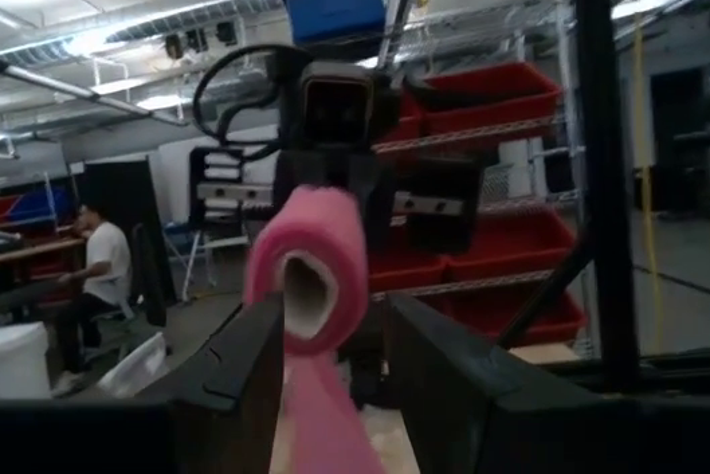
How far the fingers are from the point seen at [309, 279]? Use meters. About 0.024 meters.
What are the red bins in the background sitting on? Metal wire shelves
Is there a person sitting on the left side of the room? Yes, a person is sitting on the left side of the room.
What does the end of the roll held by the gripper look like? It shows a pink ring around a pale, hollow-looking center.
